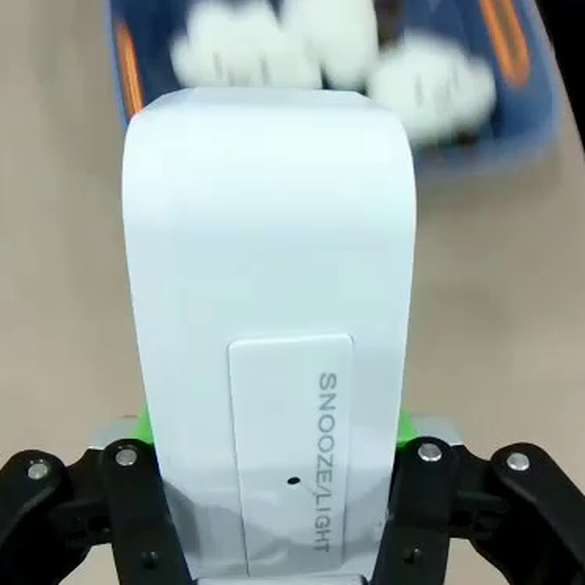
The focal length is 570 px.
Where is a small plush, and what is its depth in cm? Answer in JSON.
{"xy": [436, 87], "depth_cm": 38.7}
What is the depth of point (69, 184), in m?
0.398
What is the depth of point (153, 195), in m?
0.078
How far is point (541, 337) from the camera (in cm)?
43.0
